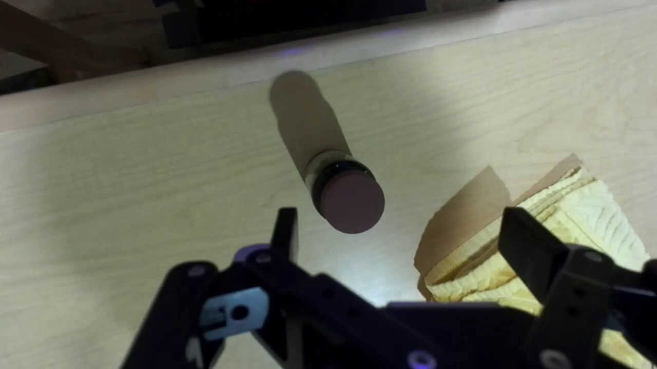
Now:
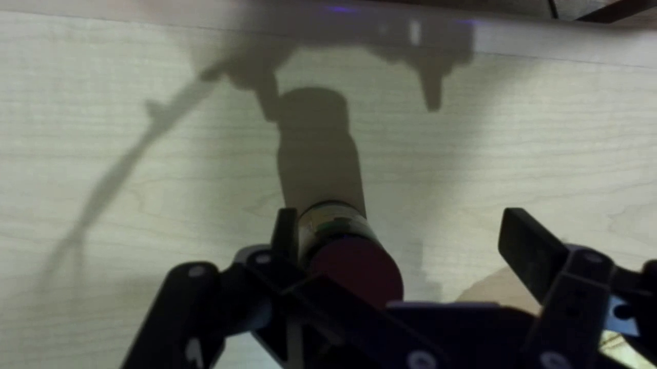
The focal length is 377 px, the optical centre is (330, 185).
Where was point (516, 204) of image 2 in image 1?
[447, 151]
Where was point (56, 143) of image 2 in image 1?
[122, 197]
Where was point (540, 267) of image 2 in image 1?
on the gripper
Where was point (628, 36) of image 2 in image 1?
[491, 13]
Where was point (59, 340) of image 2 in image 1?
hidden
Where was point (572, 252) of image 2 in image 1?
on the gripper
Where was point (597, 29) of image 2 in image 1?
[468, 15]
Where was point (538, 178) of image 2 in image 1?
[457, 128]
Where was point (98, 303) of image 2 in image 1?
hidden
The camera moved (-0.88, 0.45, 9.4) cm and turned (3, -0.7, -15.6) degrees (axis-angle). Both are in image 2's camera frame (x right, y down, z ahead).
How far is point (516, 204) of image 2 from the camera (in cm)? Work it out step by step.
In image 1: (447, 151)
Lens distortion: small
With the camera's turn undone = (447, 151) rotated by (-3, 0.7, 15.6) degrees = (454, 204)
Disparity in x = 454 - 516 = -62 px
Pixels from centre = 454 - 330 = 124 px
Depth = (focal length * move right - pixels from centre * move ahead) / disparity = (377 * (-0.88) - 124 * 9.4) / (-62) = (-331.76 - 1165.6) / (-62) = -1497.36 / (-62) = 24.2 cm
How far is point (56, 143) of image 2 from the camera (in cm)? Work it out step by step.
In image 1: (122, 197)
Lens distortion: small
With the camera's turn undone = (122, 197) rotated by (-3, 0.7, 15.6) degrees = (130, 161)
Disparity in x = 130 - 56 = 74 px
Pixels from centre = 130 - 330 = -200 px
Depth = (focal length * move right - pixels from centre * move ahead) / disparity = (377 * (-0.88) - (-200) * 9.4) / 74 = (-331.76 - (-1880)) / 74 = 1548.24 / 74 = 20.9 cm
